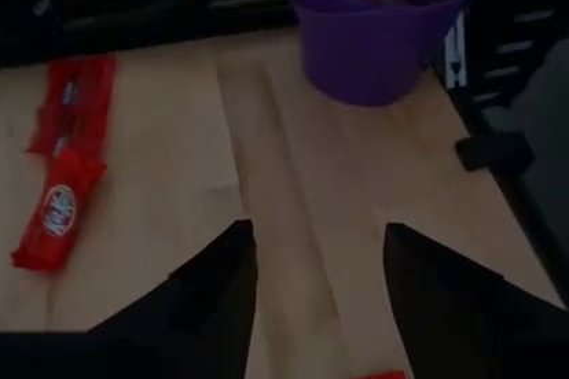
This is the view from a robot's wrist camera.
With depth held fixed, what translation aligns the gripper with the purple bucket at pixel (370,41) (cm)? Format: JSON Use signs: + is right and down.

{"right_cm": 4.9, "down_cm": -3.3}

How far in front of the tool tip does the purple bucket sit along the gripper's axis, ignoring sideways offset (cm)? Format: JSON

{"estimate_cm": 23.0}

